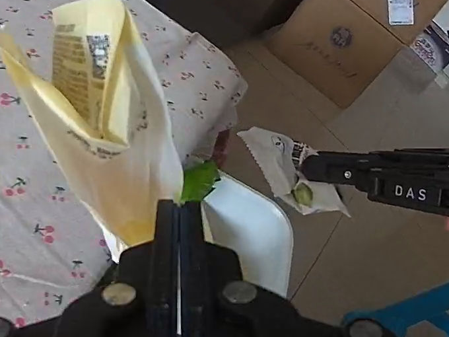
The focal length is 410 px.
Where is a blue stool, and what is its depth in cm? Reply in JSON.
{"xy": [432, 307], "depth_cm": 52.5}
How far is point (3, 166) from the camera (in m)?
0.284
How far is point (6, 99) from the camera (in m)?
0.325
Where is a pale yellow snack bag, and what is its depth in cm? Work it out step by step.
Position in the image: (116, 131)
Opposite edges: (50, 149), (163, 95)
Span in pixels = √((163 − 50)² + (149 − 95)²) = 125 px
Physical span ≈ 4.3 cm
Depth = focal length × physical span ÷ span in pixels = 410 × 4.3 ÷ 125 = 14.1 cm
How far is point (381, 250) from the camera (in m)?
0.886
